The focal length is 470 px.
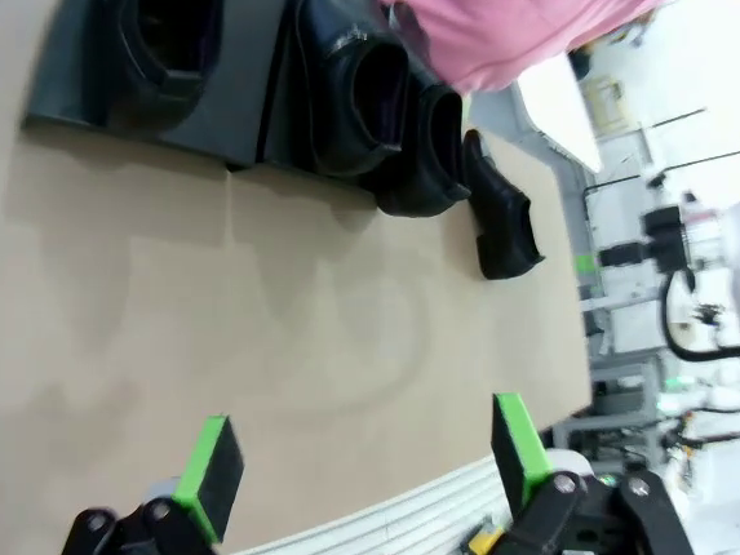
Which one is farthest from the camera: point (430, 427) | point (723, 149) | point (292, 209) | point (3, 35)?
point (723, 149)

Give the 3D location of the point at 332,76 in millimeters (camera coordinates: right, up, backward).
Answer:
(-33, 184, -402)

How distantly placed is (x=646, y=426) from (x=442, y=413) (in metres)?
2.284

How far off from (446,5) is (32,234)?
2.326 feet

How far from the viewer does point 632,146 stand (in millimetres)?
3789

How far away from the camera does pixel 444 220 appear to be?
723 mm

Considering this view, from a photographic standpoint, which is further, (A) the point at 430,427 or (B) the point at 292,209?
(A) the point at 430,427

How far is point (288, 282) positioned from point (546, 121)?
97.6 cm

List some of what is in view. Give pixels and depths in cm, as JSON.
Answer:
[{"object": "stand", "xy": [248, 97], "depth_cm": 40.1}, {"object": "loose shoe", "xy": [501, 211], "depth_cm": 73.6}]

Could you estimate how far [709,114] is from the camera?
125.08 inches

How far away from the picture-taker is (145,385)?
364 mm

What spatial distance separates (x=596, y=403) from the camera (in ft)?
9.216

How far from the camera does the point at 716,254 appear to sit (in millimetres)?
497

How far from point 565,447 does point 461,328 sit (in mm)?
2469

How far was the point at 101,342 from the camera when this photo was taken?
1.126 feet

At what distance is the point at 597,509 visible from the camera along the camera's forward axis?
0.095 meters

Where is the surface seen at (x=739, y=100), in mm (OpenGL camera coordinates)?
(3217, 1552, -2945)

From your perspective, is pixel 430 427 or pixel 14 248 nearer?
pixel 14 248
